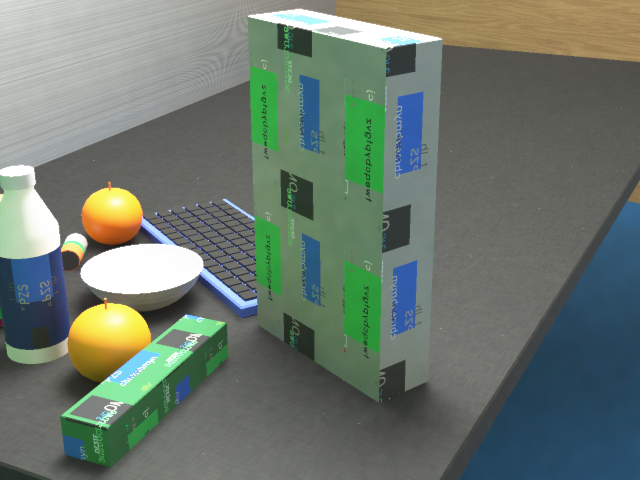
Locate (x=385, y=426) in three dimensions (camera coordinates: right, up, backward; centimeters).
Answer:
(5.5, -15.5, -80.2)

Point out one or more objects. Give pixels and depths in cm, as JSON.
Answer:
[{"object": "box", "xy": [143, 391], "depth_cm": 78.5}]

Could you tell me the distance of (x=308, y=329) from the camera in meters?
0.90

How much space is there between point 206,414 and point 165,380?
47 mm

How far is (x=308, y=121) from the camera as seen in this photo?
818 mm

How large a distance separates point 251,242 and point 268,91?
0.31 meters

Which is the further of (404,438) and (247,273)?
(247,273)

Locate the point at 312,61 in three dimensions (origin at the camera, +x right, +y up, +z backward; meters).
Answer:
(-0.006, 0.147, -0.793)

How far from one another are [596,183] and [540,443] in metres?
0.72

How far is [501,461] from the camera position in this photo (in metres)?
1.85

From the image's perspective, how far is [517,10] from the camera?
3204mm

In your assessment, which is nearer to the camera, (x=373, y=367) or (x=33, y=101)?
(x=373, y=367)

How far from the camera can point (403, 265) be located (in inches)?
31.51

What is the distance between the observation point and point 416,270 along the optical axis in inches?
31.98

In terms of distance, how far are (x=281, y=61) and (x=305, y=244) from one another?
0.536ft

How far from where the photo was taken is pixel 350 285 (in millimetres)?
826

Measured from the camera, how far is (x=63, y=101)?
1.57 m

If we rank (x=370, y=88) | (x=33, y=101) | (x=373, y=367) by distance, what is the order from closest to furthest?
(x=370, y=88) < (x=373, y=367) < (x=33, y=101)
